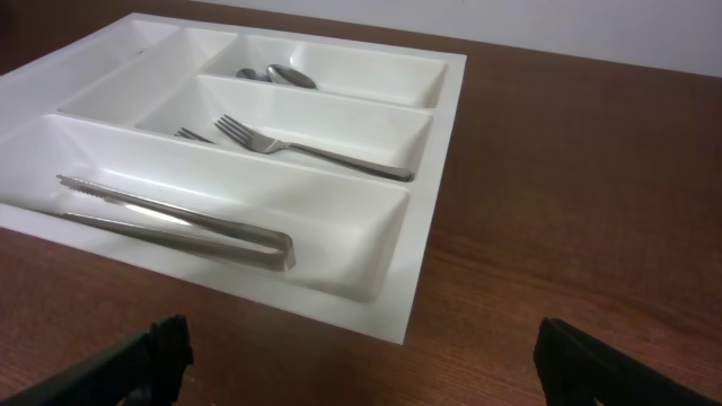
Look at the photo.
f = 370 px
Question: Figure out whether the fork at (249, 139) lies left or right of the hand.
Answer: left

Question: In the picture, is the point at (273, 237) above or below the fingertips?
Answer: above

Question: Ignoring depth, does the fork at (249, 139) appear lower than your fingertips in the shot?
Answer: no

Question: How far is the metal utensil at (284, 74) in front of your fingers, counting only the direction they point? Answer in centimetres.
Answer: ~35.9 cm

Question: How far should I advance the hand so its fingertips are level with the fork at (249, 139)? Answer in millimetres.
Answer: ~271 mm

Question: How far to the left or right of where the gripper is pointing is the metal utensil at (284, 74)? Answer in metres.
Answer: left by 0.084 m

